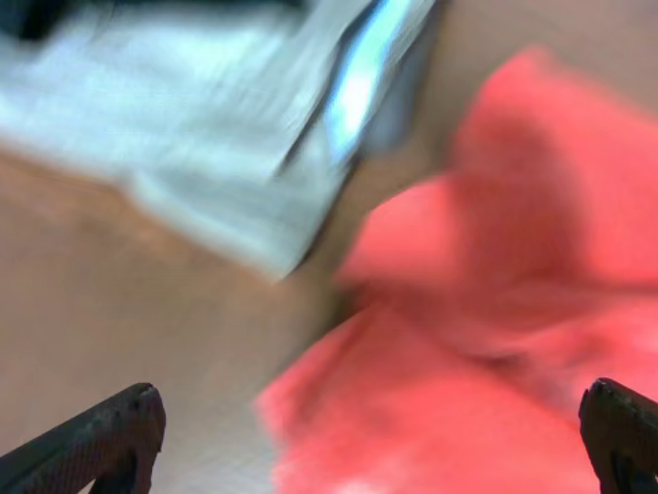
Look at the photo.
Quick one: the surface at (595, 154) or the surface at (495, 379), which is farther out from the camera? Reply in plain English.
That would be the surface at (595, 154).
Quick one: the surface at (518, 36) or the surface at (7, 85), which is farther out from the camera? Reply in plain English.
That would be the surface at (518, 36).
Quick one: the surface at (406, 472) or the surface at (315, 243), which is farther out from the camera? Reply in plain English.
That would be the surface at (315, 243).
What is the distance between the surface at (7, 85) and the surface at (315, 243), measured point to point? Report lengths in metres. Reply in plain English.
The distance is about 0.148 m.
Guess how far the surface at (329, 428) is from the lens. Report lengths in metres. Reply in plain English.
Close to 0.205 m.
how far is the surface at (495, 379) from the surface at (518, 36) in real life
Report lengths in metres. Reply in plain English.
Looks like 0.210 m.
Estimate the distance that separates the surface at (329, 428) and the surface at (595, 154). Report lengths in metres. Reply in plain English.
About 0.209 m.
